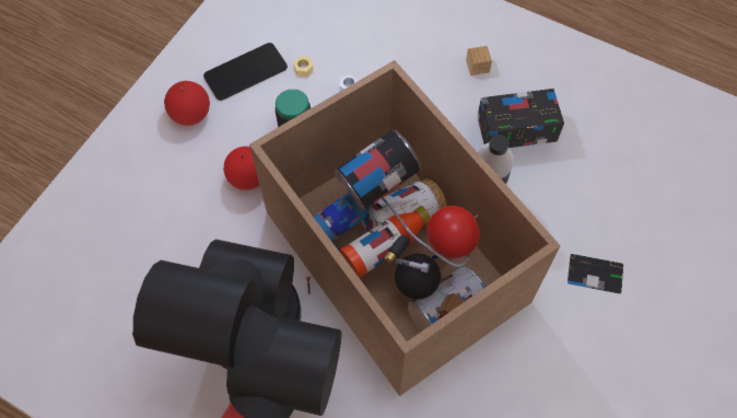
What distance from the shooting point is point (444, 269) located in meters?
1.312

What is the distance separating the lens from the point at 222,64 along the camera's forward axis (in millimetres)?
1493

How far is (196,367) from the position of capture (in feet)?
4.079

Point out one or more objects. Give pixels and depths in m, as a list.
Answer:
- nut (303, 70): 1.475 m
- bottle (340, 217): 1.219 m
- ball (417, 278): 1.178 m
- plug (397, 248): 1.174 m

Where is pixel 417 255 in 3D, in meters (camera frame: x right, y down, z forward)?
(0.072, 0.069, 1.200)

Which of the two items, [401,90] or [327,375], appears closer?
[327,375]

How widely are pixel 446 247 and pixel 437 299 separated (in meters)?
0.121

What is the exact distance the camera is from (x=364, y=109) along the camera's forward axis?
4.176ft

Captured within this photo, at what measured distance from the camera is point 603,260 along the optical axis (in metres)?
1.320

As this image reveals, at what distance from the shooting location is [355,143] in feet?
4.408

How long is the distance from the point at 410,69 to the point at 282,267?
0.546m

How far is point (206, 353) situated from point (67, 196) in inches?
23.85

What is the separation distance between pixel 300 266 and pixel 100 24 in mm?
1625

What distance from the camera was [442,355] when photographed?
3.860 feet

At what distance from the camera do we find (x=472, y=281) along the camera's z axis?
122.3 cm

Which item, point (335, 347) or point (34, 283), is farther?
point (34, 283)

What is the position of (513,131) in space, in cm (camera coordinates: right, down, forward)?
(24.5, -13.0, 137.0)

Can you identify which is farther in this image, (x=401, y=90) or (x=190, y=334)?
(x=401, y=90)
